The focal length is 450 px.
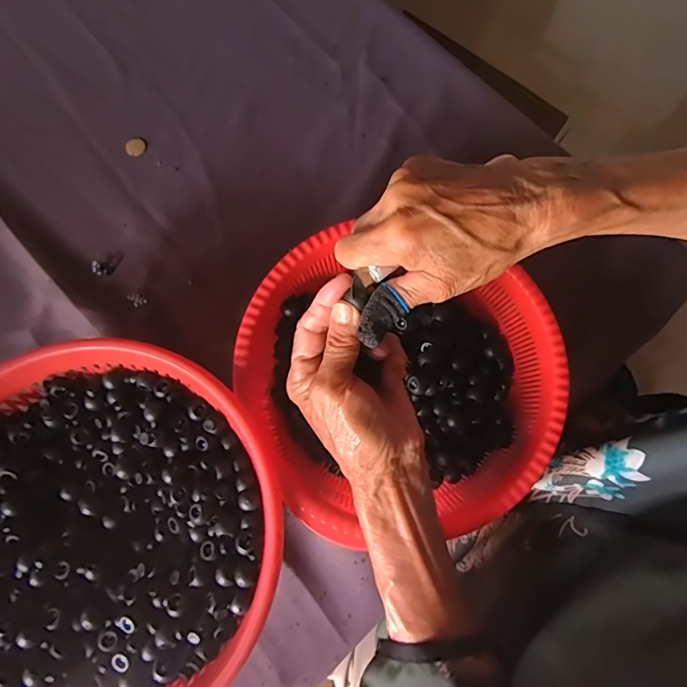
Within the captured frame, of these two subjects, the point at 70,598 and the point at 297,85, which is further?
the point at 297,85

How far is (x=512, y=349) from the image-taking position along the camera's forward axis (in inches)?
14.82

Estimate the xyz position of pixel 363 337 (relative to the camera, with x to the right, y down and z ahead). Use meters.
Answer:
(0.012, -0.003, 0.255)

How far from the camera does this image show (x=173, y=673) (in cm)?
28.6

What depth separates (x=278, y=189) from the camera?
45.8 cm

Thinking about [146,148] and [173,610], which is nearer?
[173,610]

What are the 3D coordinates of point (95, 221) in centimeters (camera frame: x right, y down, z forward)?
(-24.5, -12.1, 44.7)

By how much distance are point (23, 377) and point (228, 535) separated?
0.620ft

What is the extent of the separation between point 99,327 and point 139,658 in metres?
0.265

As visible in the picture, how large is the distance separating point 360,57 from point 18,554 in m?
0.546

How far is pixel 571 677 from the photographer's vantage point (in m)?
0.219

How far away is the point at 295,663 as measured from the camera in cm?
36.0

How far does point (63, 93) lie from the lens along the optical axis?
0.481 meters

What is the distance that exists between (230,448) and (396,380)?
0.467 ft

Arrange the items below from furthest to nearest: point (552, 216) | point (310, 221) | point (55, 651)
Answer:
point (310, 221)
point (55, 651)
point (552, 216)

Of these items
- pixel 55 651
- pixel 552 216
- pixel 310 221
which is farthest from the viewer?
pixel 310 221

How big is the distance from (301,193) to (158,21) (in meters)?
0.273

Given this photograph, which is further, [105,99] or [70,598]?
[105,99]

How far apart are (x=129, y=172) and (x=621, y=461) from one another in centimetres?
49.3

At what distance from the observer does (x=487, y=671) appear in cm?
25.9

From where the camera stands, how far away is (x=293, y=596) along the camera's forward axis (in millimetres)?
369

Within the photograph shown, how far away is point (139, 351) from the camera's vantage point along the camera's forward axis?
32.2 cm

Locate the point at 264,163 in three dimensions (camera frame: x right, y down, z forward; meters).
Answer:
(-0.081, -0.185, 0.466)
